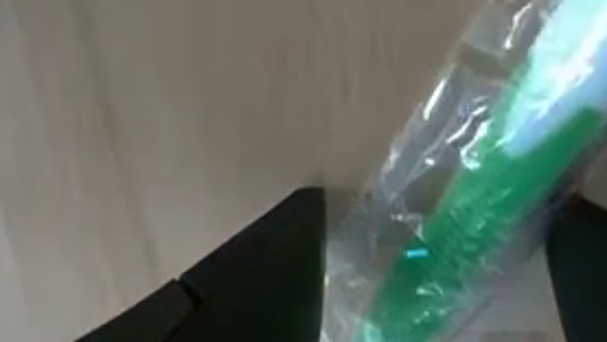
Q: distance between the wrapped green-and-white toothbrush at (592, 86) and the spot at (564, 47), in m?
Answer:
Close to 0.005m.
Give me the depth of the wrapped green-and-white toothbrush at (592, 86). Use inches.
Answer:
Depth: 3.0in.
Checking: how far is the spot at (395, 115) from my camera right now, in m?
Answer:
0.089m or so.
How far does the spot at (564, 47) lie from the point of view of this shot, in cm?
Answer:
7.6cm.
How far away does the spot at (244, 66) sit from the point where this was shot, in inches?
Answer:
I'd say 3.5in.
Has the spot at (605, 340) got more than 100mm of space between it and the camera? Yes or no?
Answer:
no
